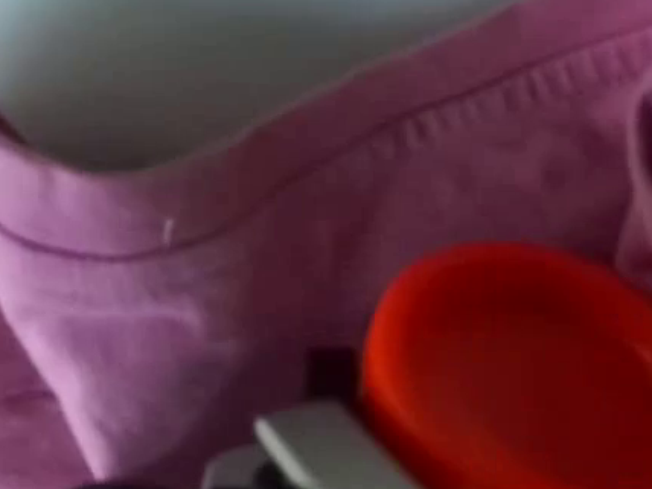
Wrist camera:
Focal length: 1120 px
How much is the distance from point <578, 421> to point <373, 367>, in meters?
About 0.024 meters.
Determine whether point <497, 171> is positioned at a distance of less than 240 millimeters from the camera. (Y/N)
Y
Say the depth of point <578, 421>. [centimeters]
The camera is 12.9 centimeters from point <578, 421>.
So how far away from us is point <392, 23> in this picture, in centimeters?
Maybe 17.3 centimeters.
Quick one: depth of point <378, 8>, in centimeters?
It's 17.2 centimeters away.
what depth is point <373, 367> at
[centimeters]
The depth is 13.0 centimeters.
